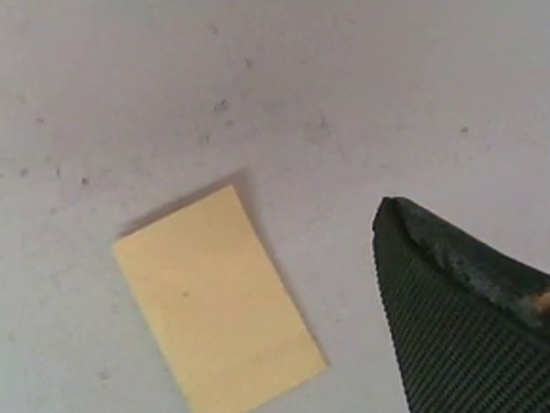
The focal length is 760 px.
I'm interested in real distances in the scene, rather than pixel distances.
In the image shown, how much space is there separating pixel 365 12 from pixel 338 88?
3.6 centimetres

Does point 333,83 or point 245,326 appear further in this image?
point 333,83

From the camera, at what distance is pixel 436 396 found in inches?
4.84

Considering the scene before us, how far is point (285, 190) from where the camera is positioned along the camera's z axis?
0.30m

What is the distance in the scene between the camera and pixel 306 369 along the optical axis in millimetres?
283

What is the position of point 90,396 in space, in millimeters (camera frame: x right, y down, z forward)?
(-68, 69, 279)

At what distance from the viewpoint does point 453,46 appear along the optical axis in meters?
0.31

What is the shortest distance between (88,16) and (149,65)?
3.6 cm

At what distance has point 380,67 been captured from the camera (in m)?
0.31

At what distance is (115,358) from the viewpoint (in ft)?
0.93

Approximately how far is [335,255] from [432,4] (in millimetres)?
113

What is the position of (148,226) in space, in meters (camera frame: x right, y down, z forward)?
(-0.050, 0.008, 0.293)

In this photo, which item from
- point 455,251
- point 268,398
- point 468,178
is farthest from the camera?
point 468,178

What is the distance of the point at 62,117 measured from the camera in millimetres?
300

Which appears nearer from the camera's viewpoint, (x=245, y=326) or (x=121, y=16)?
(x=245, y=326)

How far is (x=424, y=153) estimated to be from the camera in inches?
11.95

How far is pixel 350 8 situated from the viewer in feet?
1.03

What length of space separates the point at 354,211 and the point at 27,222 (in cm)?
12.7

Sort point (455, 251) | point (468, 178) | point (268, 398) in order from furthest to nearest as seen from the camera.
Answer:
point (468, 178)
point (268, 398)
point (455, 251)

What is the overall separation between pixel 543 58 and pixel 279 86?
0.11m

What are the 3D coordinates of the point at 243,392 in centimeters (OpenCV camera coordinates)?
(-1.2, 6.6, 27.9)

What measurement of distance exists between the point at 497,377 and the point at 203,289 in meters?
0.19
